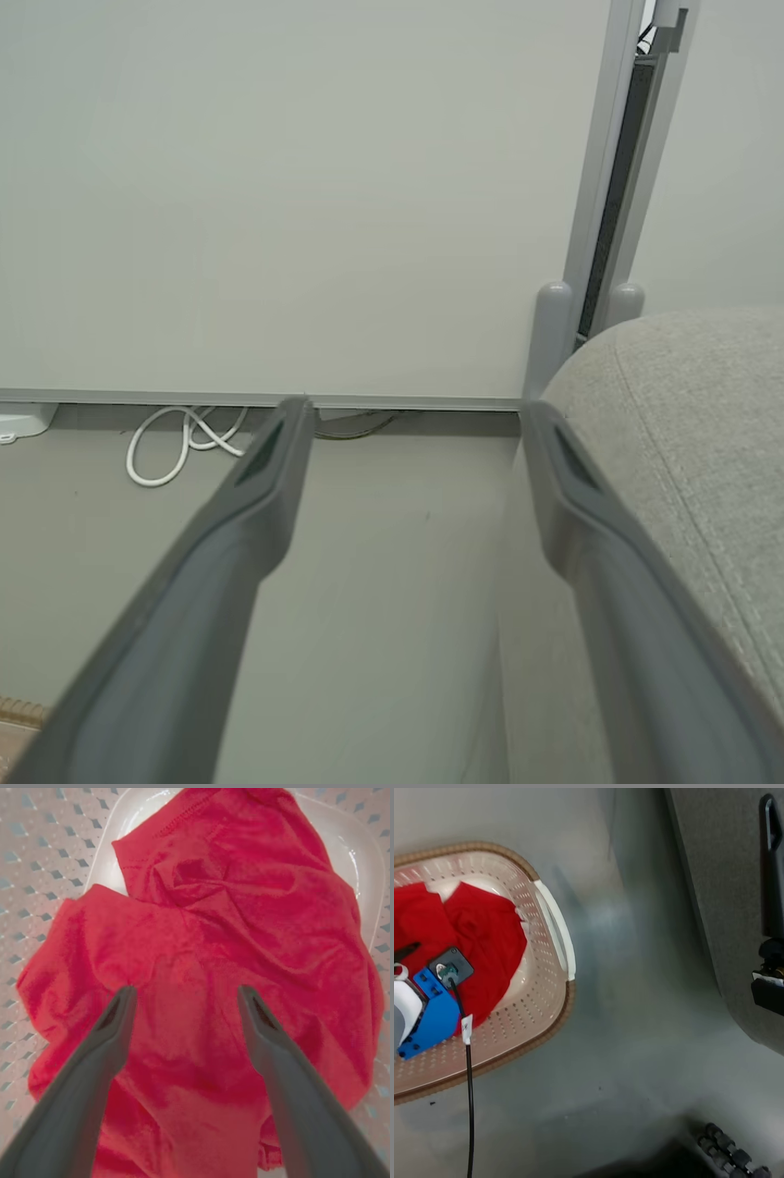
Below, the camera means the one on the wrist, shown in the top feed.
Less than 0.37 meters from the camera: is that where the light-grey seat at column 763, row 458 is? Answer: yes
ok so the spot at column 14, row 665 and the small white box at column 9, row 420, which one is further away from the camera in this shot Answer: the small white box at column 9, row 420
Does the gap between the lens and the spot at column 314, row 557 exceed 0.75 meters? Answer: no
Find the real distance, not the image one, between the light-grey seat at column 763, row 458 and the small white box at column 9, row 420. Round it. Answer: 0.86 meters
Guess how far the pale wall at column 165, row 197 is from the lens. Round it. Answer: 0.55 meters
